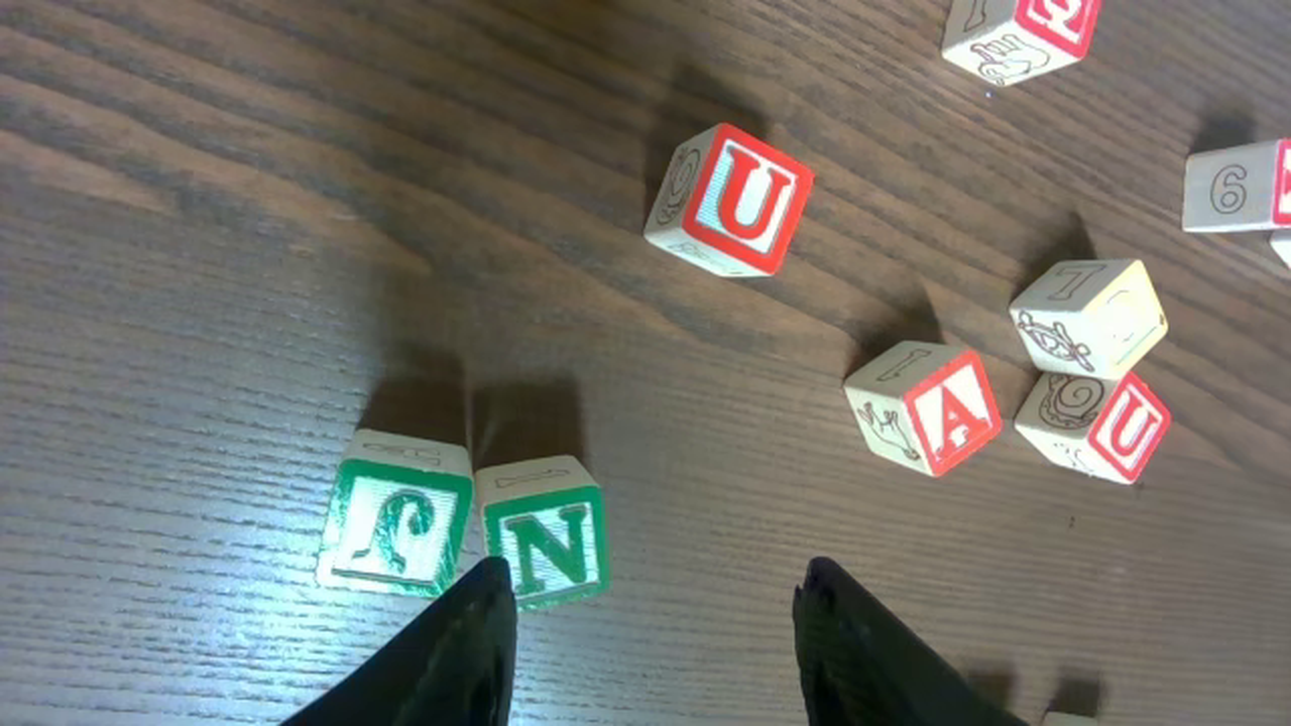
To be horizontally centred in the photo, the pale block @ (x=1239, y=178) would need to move left.
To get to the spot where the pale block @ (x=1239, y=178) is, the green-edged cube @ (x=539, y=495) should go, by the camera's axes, 24.6cm to the right, 10.1cm up and 8.1cm forward.
